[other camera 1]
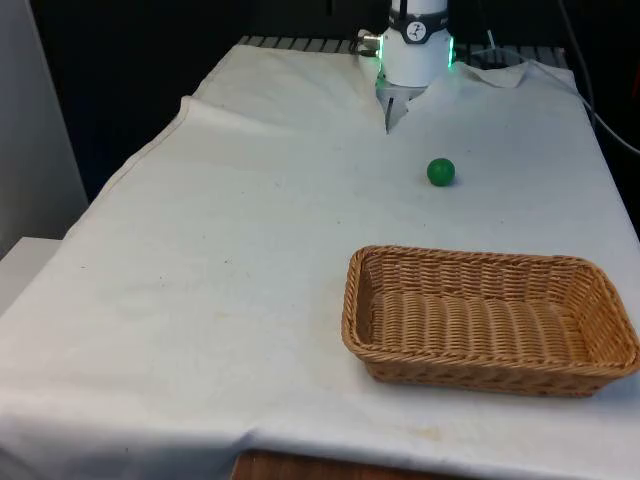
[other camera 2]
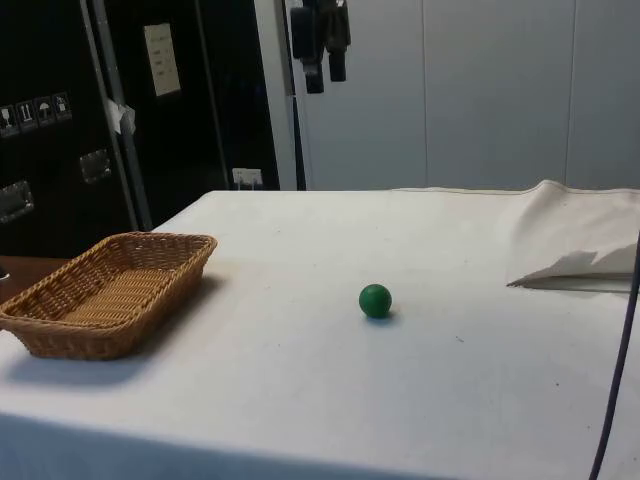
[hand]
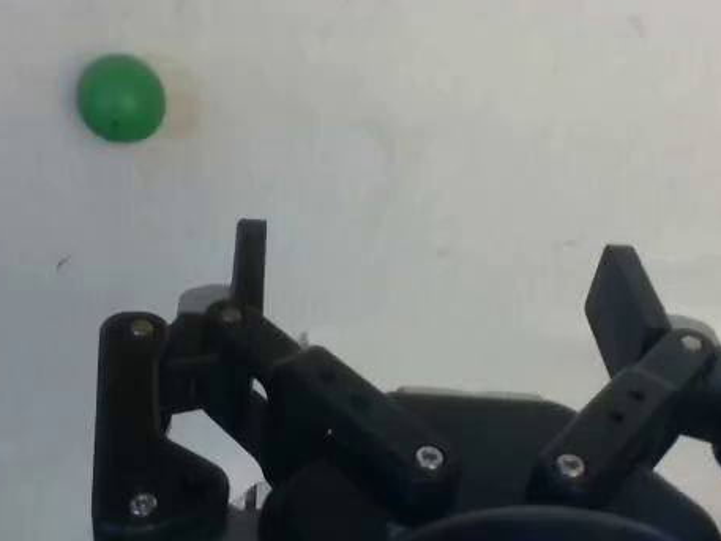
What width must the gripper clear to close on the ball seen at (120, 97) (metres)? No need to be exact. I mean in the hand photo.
0.04 metres
